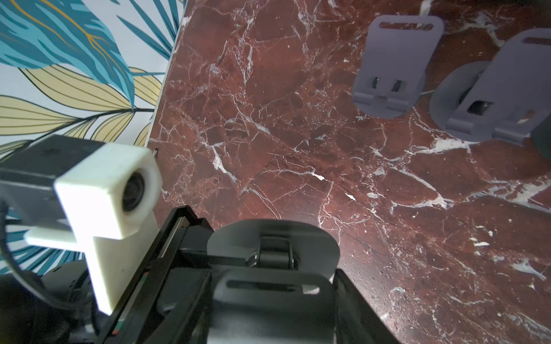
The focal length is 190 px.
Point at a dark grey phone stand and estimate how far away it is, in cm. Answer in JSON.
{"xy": [402, 39], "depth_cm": 18.0}
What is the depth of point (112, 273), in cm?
10.1
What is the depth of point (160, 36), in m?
0.49
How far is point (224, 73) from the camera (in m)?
0.39
